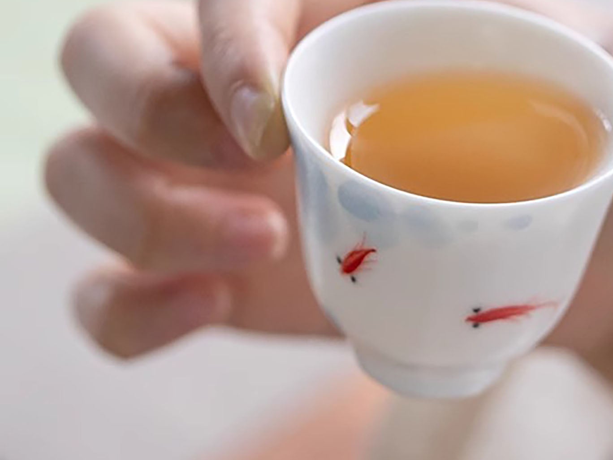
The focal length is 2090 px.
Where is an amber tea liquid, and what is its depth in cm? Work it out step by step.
Pixel: (471, 136)
Opposite edges: (331, 131), (603, 142)
Size in the image = sqrt((603 - 331)^2 + (142 - 131)^2) = 272 px
Actual size: about 4.8 cm
Distance from the camera = focal length * actual size / size in the image = 2090 * 4.8 / 272 = 36.9 cm
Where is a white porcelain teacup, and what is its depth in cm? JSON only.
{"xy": [433, 248], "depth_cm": 34.9}
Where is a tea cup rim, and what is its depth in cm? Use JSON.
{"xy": [479, 8], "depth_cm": 38.8}
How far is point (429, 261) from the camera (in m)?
0.352
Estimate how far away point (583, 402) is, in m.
0.527
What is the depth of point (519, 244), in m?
0.352
